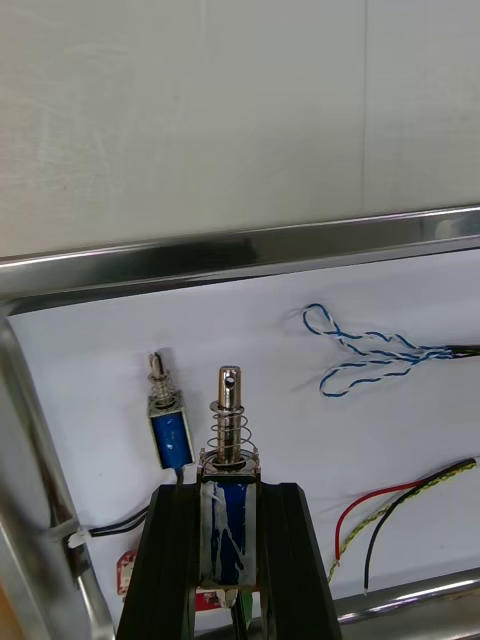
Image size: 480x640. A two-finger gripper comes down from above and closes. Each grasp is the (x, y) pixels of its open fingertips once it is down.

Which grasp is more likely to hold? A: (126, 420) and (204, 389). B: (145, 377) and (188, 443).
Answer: A

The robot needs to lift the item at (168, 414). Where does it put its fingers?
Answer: [[123, 421], [212, 402]]

